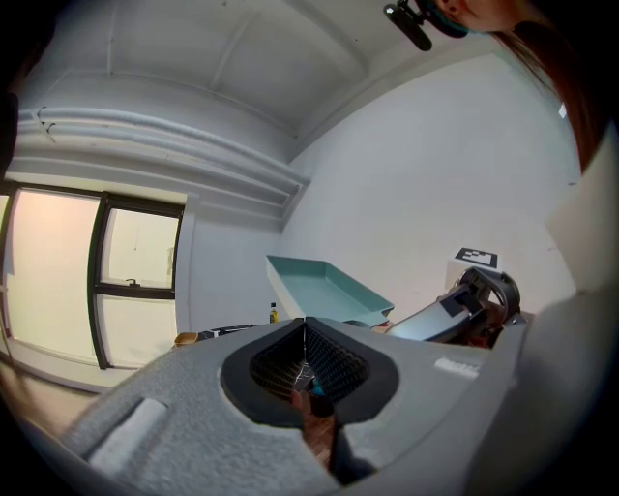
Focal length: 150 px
What's the distance to the spot at pixel 242,148 from the camera position?
Answer: Approximately 958 millimeters.
Work out how far the spot at pixel 367,345 is from the camera's viewpoint.
Answer: Approximately 65 millimeters.
What depth does the camera see the spot at pixel 350,256 at?
Answer: Approximately 1009 millimeters.
Distance of the spot at pixel 418,258 from the lens?
Answer: Approximately 675 millimeters.
